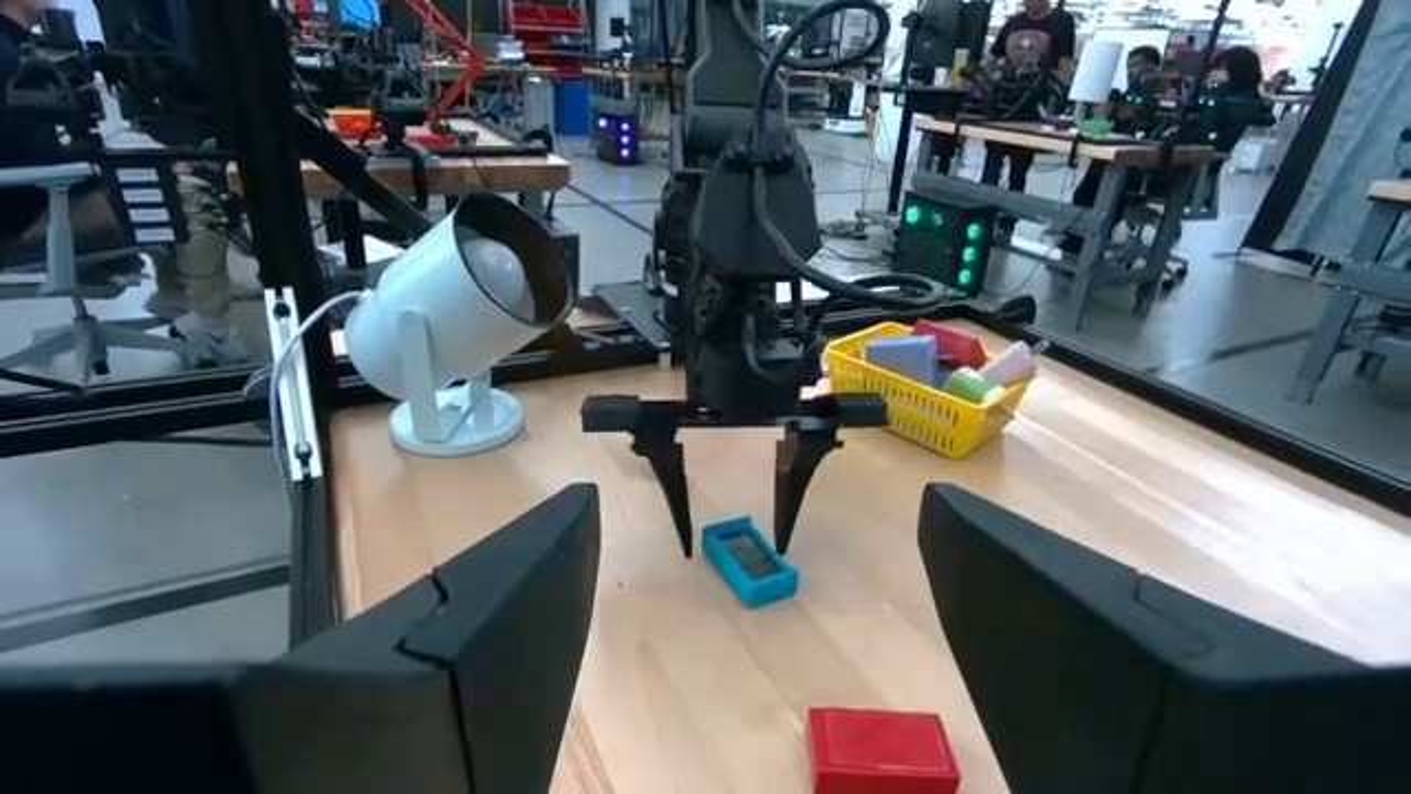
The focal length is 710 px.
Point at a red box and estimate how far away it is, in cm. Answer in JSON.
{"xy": [878, 750], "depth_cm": 31.1}
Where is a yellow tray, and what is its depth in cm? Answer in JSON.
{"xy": [933, 417], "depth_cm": 56.7}
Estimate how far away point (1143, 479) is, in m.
0.559
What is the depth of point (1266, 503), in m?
0.534
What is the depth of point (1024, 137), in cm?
336.3
